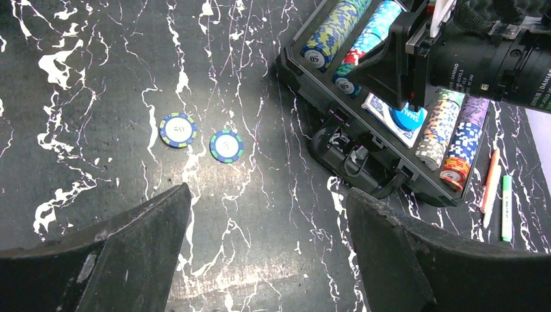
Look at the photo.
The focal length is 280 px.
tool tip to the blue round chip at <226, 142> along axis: 14.7 cm.
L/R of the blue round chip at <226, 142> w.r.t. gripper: Left.
